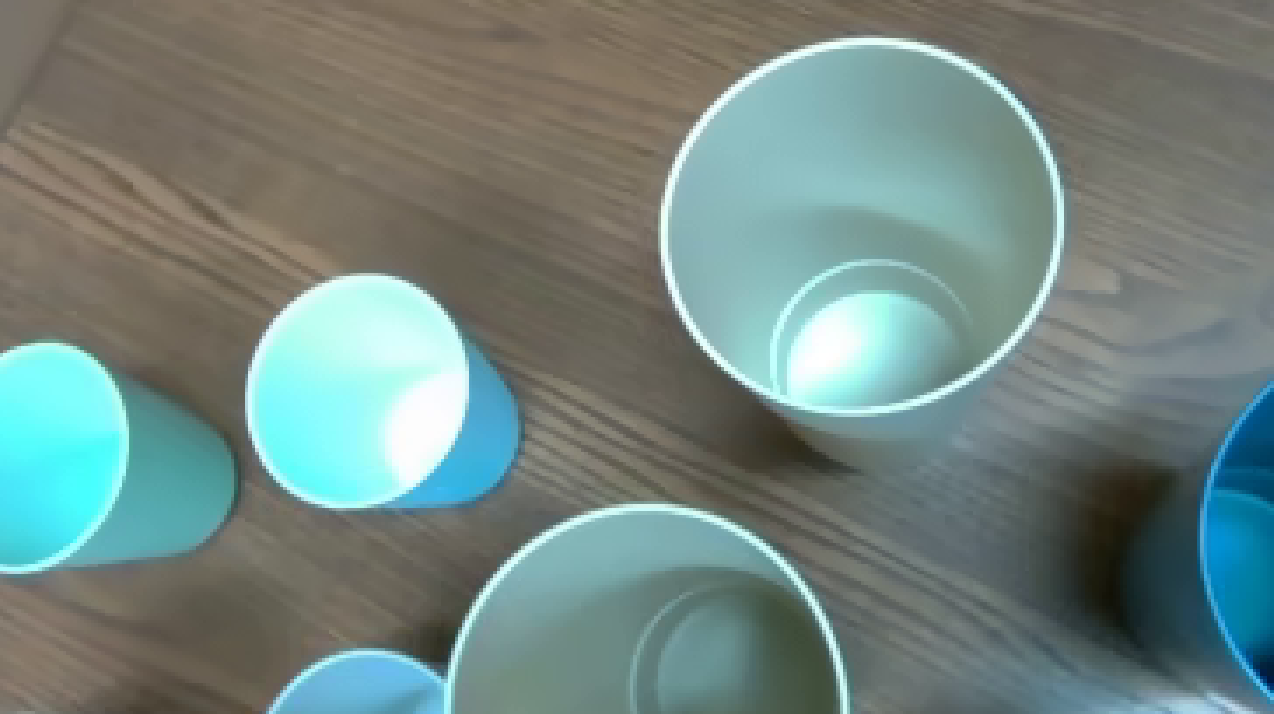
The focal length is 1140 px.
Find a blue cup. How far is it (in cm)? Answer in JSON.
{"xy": [82, 470], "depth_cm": 44.5}
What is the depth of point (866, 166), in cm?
32.0
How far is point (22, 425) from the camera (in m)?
0.413
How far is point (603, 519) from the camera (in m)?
0.260
